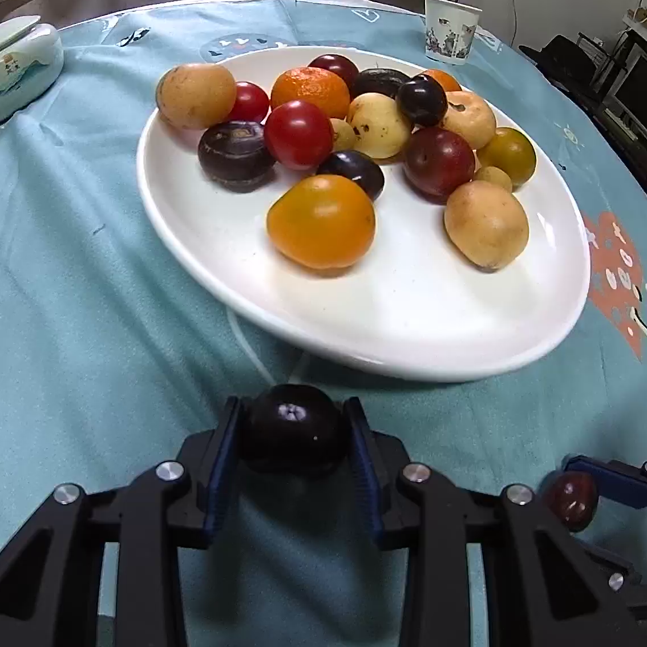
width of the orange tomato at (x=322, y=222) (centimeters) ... 4.0
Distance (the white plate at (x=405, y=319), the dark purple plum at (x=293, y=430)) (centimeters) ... 6.9
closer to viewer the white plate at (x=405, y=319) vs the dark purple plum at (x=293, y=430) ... dark purple plum
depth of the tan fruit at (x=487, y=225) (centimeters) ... 13.9
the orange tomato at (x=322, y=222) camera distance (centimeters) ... 12.3
